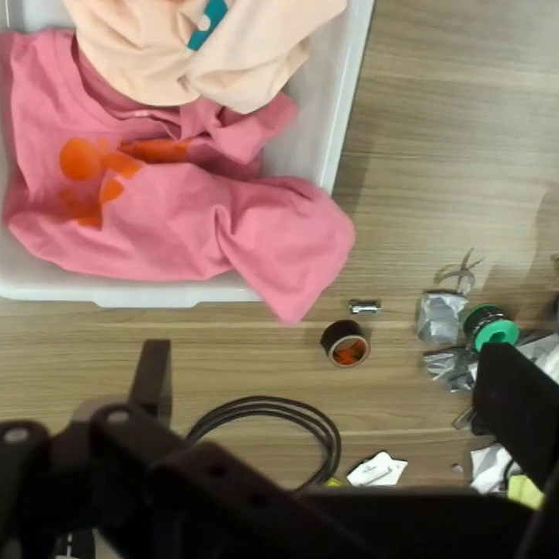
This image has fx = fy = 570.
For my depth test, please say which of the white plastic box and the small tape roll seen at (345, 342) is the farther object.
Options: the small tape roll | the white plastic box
the small tape roll
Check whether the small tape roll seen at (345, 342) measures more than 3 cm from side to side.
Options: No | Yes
Yes
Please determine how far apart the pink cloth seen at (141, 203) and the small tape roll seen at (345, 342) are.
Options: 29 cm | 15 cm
29 cm
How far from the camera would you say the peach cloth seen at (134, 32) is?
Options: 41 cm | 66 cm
41 cm
